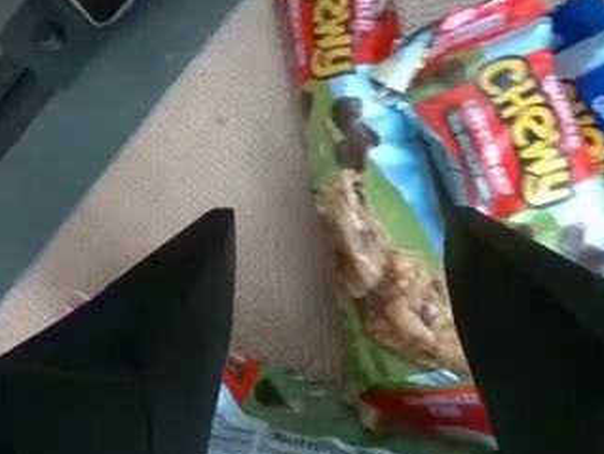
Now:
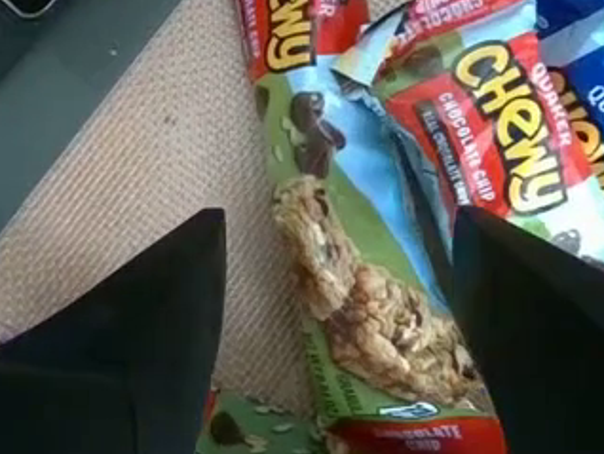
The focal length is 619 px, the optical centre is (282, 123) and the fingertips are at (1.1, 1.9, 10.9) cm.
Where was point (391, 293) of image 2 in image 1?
[419, 274]
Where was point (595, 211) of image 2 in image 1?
[599, 206]
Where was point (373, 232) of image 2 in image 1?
[403, 221]
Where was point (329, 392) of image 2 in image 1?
[360, 362]
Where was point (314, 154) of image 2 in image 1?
[354, 151]
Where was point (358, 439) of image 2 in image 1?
[386, 405]
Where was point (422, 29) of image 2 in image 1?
[449, 43]
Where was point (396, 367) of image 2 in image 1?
[422, 339]
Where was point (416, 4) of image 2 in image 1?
[444, 22]
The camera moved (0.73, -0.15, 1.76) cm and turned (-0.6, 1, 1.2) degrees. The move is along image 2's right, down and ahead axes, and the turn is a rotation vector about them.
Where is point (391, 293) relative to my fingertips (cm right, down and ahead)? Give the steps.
Match in image 1: (419, 274)
Lens distortion: small
Corrected for the turn = (419, 274) rotated by (0.6, -1, -1.2) degrees = (410, 264)
Disparity in y = 264 - 293 = -29 px
Pixels from centre = 264 - 123 = 141 px
Depth = (focal length × move down - pixels from centre × move ahead) / disparity = (619 × (-0.15) - 141 × 1.76) / (-29) = (-92.85 - 248.16) / (-29) = -341.01 / (-29) = 11.8 cm
Right of the camera = (x - centre x) × depth / focal length = (391 - 282) × 11.8 / 619 = 2.1 cm
Down from the camera = (y - centre y) × depth / focal length = (293 - 123) × 11.8 / 619 = 3.2 cm
From the fingertips = (right, down, depth) - fingertips = (2.1, 3.2, 11.8) - (1.1, 1.9, 10.9) = (1.0, 1.3, 0.9) cm
Would closing now pinch that exact spot? maybe
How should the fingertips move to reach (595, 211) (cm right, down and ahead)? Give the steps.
Match in image 1: (599, 206)
Lens distortion: small
Corrected for the turn = (599, 206) rotated by (0.6, -1, -1.2) degrees = (587, 192)
Disparity in y = 192 - 211 = -19 px
Pixels from centre = 192 - 123 = 69 px
Depth = (focal length × move down - pixels from centre × move ahead) / disparity = (619 × (-0.15) - 69 × 1.76) / (-19) = (-92.85 - 121.44) / (-19) = -214.29 / (-19) = 11.3 cm
Right of the camera = (x - centre x) × depth / focal length = (595 - 282) × 11.3 / 619 = 5.7 cm
Down from the camera = (y - centre y) × depth / focal length = (211 - 123) × 11.3 / 619 = 1.6 cm
From the fingertips = (right, down, depth) - fingertips = (5.7, 1.6, 11.3) - (1.1, 1.9, 10.9) = (4.6, -0.3, 0.4) cm
Would closing now pinch that exact spot? maybe
